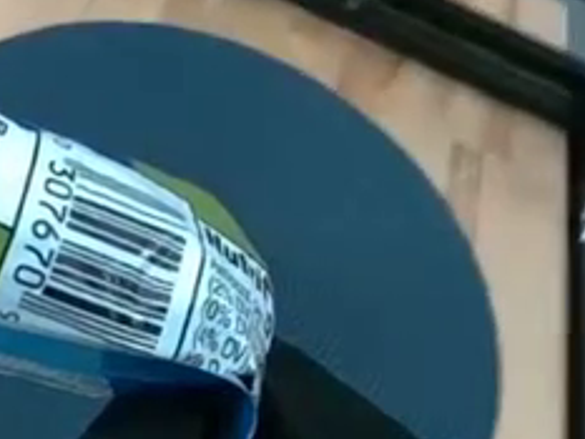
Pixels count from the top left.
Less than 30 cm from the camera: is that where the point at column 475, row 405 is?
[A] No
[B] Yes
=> A
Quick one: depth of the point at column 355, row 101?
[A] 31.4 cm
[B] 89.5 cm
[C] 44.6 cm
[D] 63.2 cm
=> D
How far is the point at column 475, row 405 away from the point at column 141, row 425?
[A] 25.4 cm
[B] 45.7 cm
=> B
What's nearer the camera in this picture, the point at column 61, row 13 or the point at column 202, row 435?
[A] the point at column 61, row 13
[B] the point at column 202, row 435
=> B
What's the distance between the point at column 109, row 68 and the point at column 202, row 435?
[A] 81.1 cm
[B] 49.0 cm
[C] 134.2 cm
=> B
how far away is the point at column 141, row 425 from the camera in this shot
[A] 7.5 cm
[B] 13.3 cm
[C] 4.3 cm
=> A
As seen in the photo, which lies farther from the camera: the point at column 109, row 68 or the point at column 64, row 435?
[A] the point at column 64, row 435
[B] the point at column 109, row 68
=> B
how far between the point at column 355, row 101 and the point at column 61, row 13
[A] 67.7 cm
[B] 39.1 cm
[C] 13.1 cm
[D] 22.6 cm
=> D
